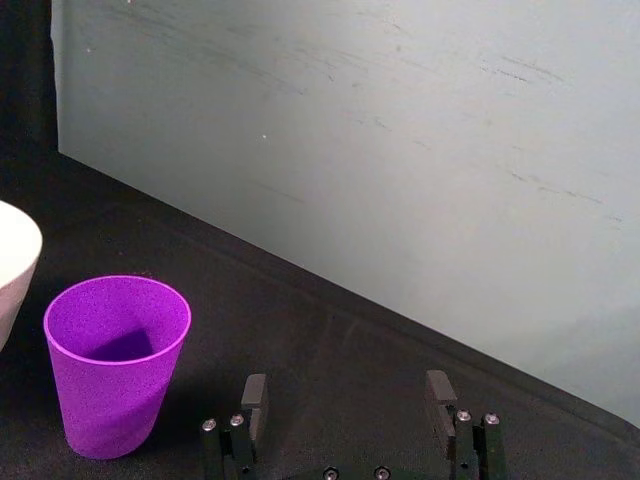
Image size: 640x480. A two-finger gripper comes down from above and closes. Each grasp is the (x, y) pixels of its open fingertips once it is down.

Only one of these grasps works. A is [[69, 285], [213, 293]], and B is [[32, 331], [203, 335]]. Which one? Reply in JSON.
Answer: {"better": "B", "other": "misses"}

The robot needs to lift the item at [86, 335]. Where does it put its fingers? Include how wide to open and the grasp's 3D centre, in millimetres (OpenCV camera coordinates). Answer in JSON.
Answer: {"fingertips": [[19, 354], [204, 348]], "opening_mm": 85, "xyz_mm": [-101, 57, 199]}

